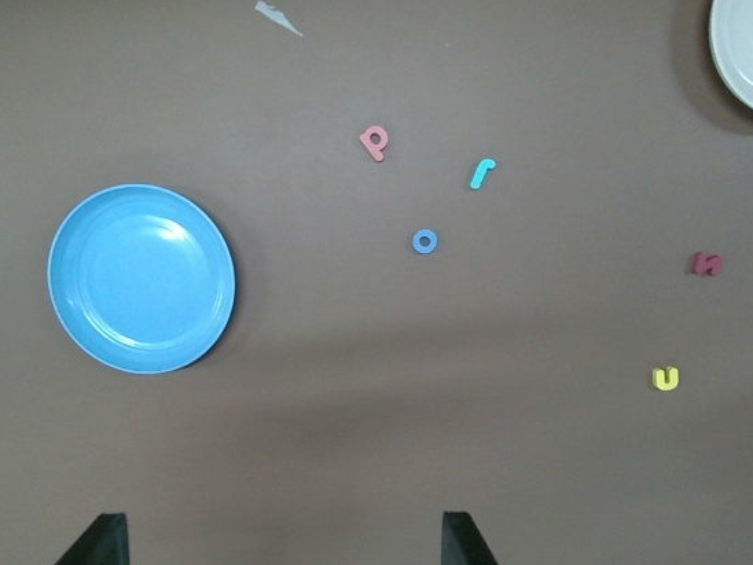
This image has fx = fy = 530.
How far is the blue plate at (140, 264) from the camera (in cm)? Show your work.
Real size ≈ 19.8 cm
Edges: (141, 184), (141, 373)
Apparent size = 373 − 184 = 189 px
Depth = focal length × real size / apparent size = 530 × 19.8 / 189 = 55.5 cm
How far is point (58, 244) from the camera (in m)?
0.549
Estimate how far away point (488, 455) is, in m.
0.598
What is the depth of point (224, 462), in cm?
61.0
